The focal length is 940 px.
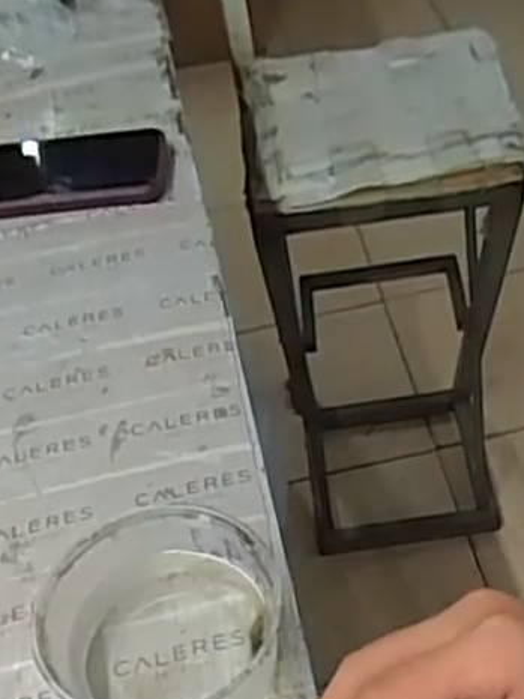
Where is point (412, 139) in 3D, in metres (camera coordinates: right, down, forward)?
(0.166, -0.219, 1.077)

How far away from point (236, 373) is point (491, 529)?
941 mm

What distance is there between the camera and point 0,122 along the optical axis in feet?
2.89

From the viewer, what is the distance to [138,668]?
0.47 m

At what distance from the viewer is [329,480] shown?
152.6 cm

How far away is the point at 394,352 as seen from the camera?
1890 millimetres

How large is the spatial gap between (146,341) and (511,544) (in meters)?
0.95

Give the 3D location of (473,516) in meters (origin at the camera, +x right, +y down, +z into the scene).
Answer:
(0.333, 0.260, 1.437)

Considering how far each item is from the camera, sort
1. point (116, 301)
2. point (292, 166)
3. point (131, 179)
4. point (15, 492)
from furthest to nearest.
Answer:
point (292, 166) → point (131, 179) → point (116, 301) → point (15, 492)

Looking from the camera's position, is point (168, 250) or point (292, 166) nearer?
point (168, 250)

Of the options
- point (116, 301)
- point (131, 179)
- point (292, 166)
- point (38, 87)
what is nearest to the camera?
point (116, 301)

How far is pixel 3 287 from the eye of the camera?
717 millimetres

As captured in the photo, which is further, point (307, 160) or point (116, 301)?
point (307, 160)

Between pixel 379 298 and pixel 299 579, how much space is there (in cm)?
61.6

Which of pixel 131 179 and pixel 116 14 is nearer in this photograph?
pixel 131 179

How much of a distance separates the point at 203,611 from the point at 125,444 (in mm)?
143

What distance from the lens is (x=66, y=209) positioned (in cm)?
76.1

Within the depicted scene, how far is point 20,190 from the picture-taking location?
0.77 metres

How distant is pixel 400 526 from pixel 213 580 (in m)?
0.99

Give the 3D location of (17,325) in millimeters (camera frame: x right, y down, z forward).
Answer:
(-167, -12, 685)

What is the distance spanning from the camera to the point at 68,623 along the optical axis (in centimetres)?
47.4

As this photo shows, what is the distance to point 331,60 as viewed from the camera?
1211 millimetres

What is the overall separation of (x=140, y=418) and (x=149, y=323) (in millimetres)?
85
